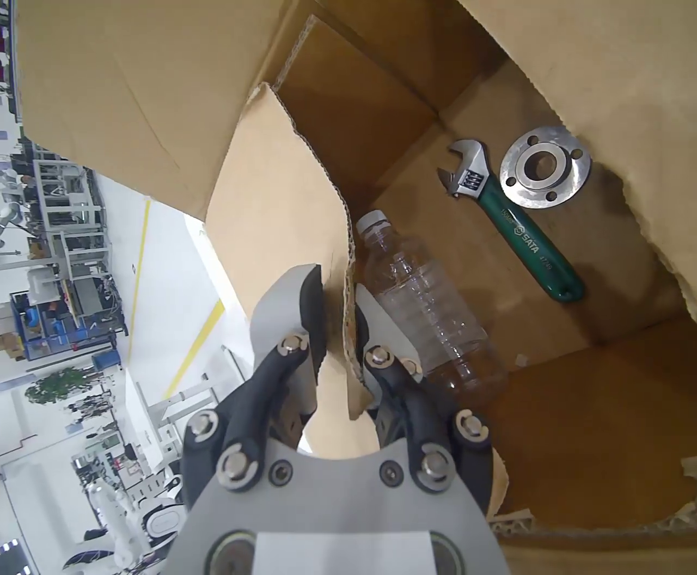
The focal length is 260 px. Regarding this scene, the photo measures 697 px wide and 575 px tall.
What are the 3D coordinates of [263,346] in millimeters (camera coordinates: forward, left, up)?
(85, 24, -19)

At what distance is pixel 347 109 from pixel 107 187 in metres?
4.420

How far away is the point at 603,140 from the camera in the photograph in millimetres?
80

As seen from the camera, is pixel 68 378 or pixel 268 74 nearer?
pixel 268 74

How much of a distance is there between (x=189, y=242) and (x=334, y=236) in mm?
2170

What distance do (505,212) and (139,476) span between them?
5141 millimetres

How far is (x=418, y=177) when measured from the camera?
0.242 m

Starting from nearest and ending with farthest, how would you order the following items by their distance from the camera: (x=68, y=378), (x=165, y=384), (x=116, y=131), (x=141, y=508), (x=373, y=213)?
1. (x=116, y=131)
2. (x=373, y=213)
3. (x=141, y=508)
4. (x=165, y=384)
5. (x=68, y=378)

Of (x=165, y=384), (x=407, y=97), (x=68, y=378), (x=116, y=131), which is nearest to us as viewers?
(x=116, y=131)

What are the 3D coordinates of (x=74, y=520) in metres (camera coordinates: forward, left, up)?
(3.855, 4.561, -4.002)

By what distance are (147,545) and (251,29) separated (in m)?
2.051

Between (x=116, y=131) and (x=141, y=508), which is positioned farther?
(x=141, y=508)

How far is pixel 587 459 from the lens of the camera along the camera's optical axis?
10.2 cm

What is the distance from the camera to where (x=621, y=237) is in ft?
0.531

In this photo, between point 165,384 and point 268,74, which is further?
point 165,384

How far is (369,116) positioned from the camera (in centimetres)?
18.2

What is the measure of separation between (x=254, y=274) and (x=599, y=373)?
226mm

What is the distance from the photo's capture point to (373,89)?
0.162m

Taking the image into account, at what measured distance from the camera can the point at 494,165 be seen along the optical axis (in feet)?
0.662

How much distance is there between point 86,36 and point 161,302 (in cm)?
300.5

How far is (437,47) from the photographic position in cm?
15.1

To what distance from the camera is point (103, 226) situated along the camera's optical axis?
362.4 centimetres

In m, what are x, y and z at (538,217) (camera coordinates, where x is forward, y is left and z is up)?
(0.190, -0.151, 0.054)
